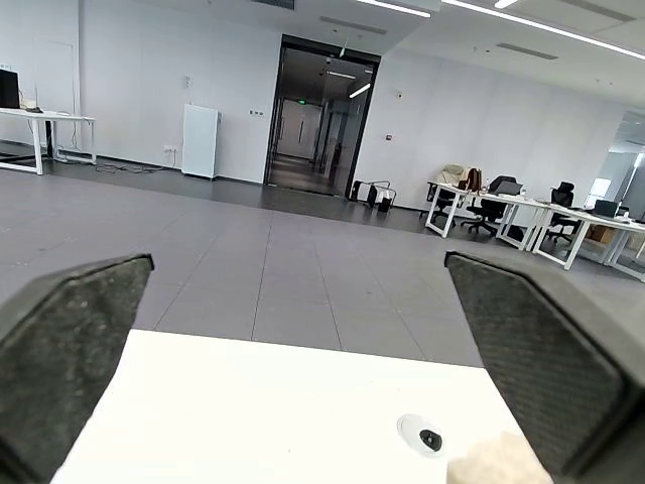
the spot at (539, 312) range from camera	6.0 cm.
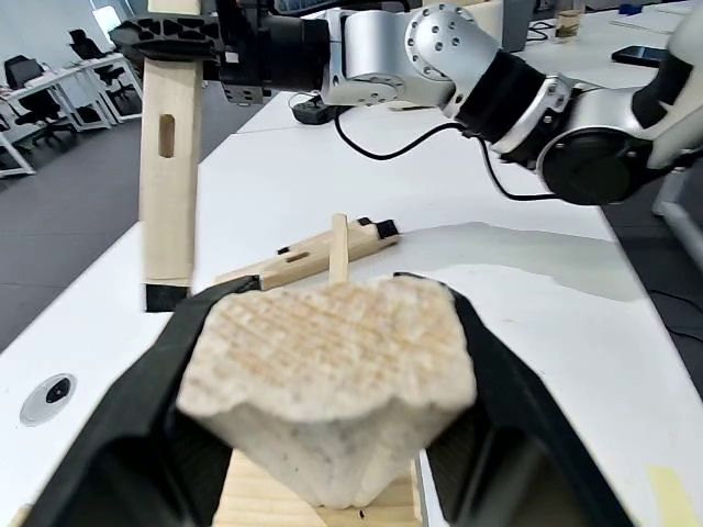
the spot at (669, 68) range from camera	22.0 cm.
